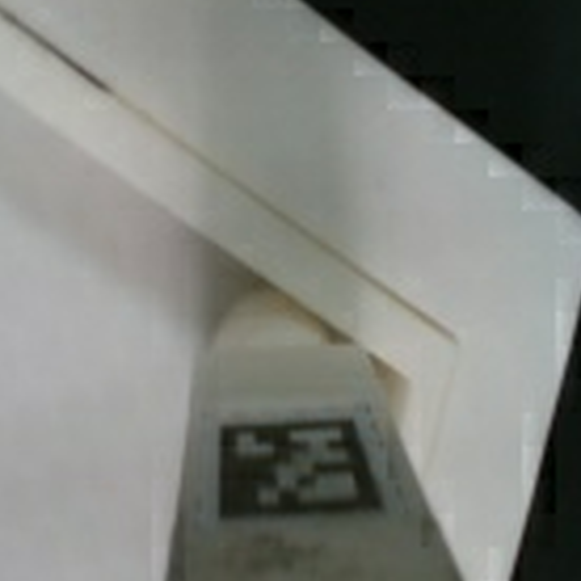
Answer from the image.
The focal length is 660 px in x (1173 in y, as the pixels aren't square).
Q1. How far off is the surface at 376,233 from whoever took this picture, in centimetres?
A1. 12.2 centimetres.

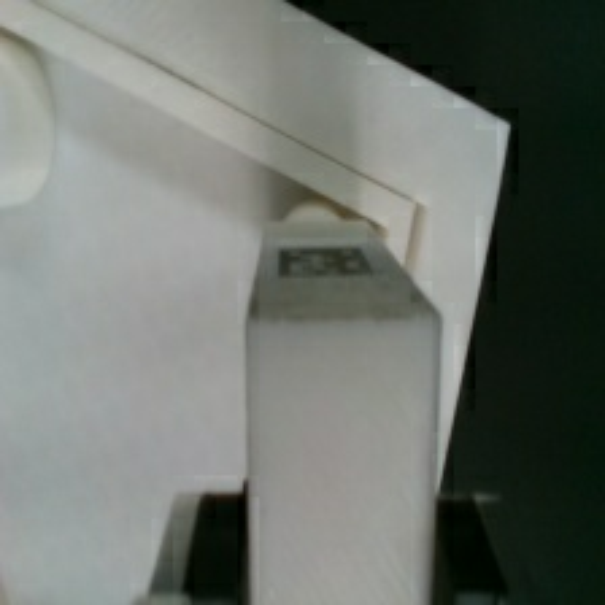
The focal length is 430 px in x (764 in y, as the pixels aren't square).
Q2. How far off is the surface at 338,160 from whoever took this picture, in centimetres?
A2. 12.8 centimetres.

